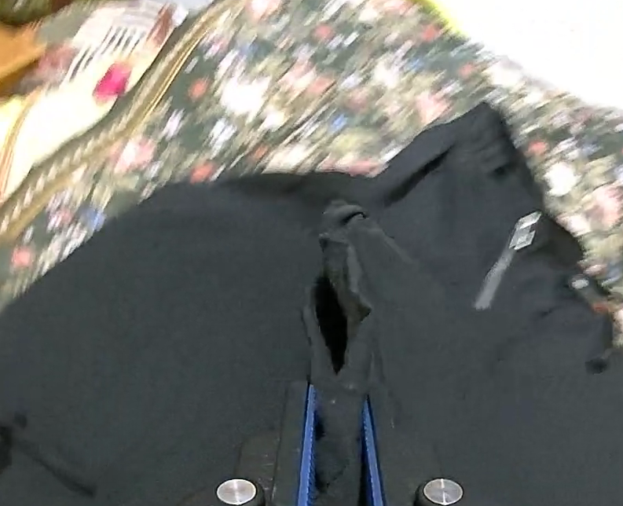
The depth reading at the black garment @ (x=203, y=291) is 11.2 in.
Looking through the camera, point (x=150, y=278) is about 11.6 in away.
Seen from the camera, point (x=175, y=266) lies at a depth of 11.8 in.
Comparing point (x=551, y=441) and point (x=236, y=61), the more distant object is point (x=236, y=61).
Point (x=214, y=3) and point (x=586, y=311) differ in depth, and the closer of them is point (x=586, y=311).
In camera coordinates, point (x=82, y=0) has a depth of 51.0 in.
